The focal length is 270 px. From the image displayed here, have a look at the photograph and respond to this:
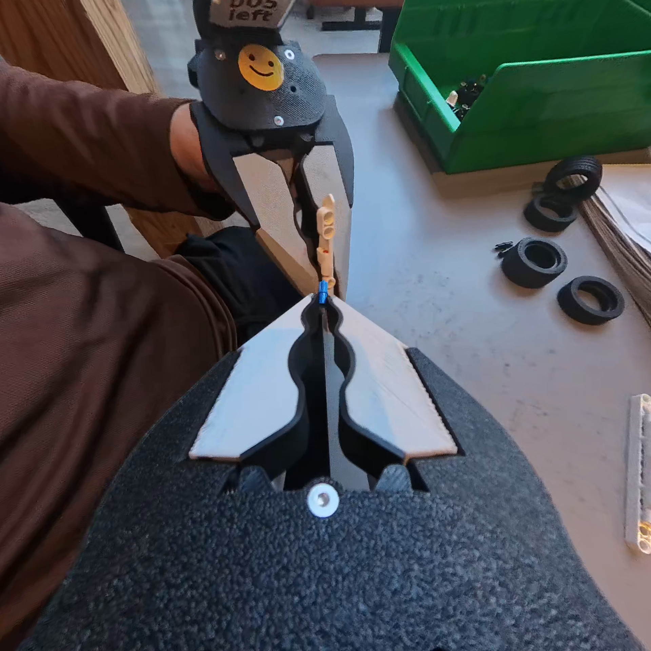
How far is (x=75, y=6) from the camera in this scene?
1.417ft

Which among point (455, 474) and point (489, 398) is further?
point (489, 398)

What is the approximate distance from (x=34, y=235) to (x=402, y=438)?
288 mm

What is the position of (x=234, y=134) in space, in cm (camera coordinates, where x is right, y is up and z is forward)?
(-5.1, 10.7, 15.3)

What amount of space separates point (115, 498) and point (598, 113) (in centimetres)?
45.8

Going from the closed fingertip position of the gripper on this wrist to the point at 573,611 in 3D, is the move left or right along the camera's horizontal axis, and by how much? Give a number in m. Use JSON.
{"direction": "right", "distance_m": 0.037}

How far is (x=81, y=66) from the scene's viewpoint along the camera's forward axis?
492mm

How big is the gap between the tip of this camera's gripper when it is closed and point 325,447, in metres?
0.114

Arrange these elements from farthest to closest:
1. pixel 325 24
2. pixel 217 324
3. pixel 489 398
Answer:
pixel 325 24
pixel 217 324
pixel 489 398

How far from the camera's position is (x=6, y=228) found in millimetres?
194

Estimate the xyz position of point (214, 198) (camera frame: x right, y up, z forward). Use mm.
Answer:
(-111, 128, 274)

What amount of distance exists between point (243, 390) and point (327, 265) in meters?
0.100

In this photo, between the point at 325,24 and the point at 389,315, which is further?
the point at 325,24

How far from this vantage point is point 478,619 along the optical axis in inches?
1.52

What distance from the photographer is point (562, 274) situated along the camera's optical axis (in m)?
0.255

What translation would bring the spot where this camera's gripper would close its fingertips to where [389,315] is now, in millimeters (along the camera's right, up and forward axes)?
(55, -5, 83)

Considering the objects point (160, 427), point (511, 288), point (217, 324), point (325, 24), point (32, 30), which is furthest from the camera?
point (325, 24)

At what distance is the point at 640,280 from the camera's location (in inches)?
9.34

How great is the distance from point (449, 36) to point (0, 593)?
0.648 metres

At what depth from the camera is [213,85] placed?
0.146 m

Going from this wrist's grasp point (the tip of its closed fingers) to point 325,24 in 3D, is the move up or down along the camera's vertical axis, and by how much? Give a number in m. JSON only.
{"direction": "up", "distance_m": 2.306}

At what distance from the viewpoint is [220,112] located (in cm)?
14.7

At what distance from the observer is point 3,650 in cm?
15.8

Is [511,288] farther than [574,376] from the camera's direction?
Yes

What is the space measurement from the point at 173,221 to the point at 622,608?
3.315 ft

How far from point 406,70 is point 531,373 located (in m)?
0.365

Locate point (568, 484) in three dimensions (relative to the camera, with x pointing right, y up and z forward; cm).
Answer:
(16.1, -10.6, 18.1)
